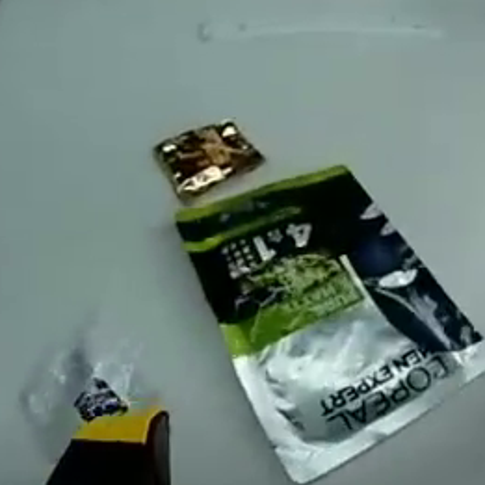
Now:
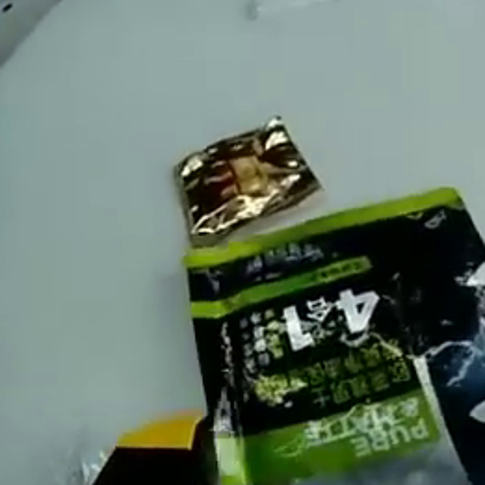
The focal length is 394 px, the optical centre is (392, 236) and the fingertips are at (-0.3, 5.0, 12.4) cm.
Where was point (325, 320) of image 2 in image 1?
[281, 241]
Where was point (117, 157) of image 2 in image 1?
[98, 137]
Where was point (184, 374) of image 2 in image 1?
[184, 293]
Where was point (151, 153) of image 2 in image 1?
[126, 137]
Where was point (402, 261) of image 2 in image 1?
[323, 207]
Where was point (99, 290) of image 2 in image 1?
[96, 238]
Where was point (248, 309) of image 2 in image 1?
[227, 241]
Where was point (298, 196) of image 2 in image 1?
[251, 167]
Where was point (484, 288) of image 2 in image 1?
[375, 219]
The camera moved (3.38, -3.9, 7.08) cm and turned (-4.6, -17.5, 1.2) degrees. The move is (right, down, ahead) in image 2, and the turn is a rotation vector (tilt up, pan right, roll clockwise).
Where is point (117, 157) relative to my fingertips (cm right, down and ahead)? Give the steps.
In image 1: (98, 137)
Lens distortion: too large to triangulate
Depth ≈ 19.9 cm
Right of the camera ≈ -17.2 cm
Down from the camera ≈ -5.0 cm
Offset = (right, down, depth) − fingertips = (-17.2, -5.0, 19.9) − (-0.3, 5.0, 12.4) = (-16.9, -10.0, 7.5) cm
Is that point where the fingertips would close? no
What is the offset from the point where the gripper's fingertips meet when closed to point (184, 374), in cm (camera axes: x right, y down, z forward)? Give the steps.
In image 1: (184, 293)
Lens distortion: large, but it has little effect on this depth
With the camera's turn undone = (184, 293) rotated by (4.6, 17.5, -1.2) degrees = (322, 259)
Shift in x = 322 − 184 = 138 px
Pixels from centre = 322 − 392 = -70 px
Depth = (focal length × move right − pixels from centre × move ahead) / shift = (394 × 3.38 − (-70) × 7.08) / 138 = (1331.72 − (-495.6)) / 138 = 1827.32 / 138 = 13.2 cm
Right of the camera ≈ -8.1 cm
Down from the camera ≈ 5.4 cm
Offset = (right, down, depth) − fingertips = (-8.1, 5.4, 13.2) − (-0.3, 5.0, 12.4) = (-7.8, 0.4, 0.8) cm
Is that point where the fingertips would close? no
